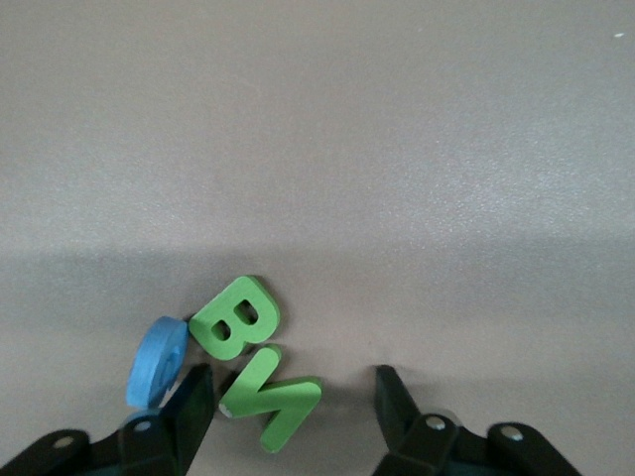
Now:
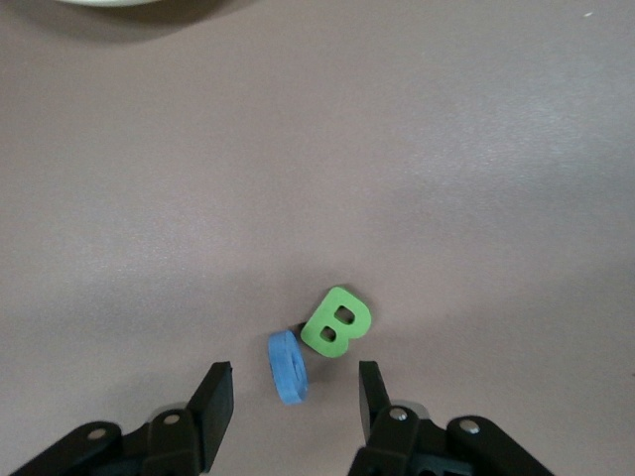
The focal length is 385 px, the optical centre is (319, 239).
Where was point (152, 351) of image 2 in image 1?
[11, 298]
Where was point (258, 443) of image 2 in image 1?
hidden
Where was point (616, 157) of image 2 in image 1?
[610, 207]
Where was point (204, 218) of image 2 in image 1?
[115, 156]
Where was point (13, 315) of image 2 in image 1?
out of view
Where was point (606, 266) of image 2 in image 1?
[568, 331]
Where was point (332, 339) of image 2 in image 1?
[225, 338]
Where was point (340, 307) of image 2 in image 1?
[243, 302]
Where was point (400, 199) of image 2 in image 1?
[350, 192]
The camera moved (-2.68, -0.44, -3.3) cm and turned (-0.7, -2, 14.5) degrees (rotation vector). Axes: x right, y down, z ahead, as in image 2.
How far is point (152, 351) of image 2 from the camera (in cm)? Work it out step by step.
Match in image 1: (11, 298)
Lens distortion: small
With the camera's turn undone = (11, 298) rotated by (0.7, 2, -14.5) degrees = (56, 363)
Disparity in x = 56 - 152 = -96 px
Pixels from centre = 56 - 319 = -263 px
Depth = (focal length × move right - pixels from centre × move ahead) / disparity = (385 × (-2.68) - (-263) × (-3.3)) / (-96) = (-1031.8 - 867.9) / (-96) = -1899.7 / (-96) = 19.8 cm
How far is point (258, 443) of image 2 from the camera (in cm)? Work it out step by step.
Match in image 1: hidden, so can't triangulate
Depth by eye ≈ 19.1 cm
